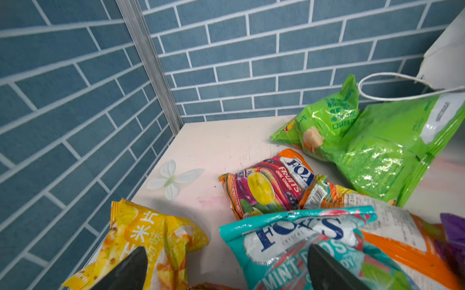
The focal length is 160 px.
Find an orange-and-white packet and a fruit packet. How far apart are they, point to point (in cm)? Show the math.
Orange-and-white packet: at (401, 234), depth ≈ 14.7 cm
Fruit packet: at (265, 188), depth ≈ 21.4 cm
Offset across the image ≈ 11.1 cm
Depth offset = 21.4 - 14.7 = 6.7 cm
Straight-line distance = √(offset across the image² + depth offset²) = √(11.1² + 6.7²) = 13.0 cm
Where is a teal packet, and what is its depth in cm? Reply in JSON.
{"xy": [270, 241], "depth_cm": 13.0}
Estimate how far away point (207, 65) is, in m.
0.42
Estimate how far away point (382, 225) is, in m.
0.15
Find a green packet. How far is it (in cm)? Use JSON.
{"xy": [317, 129], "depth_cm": 24.7}
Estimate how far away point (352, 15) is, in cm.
30.8
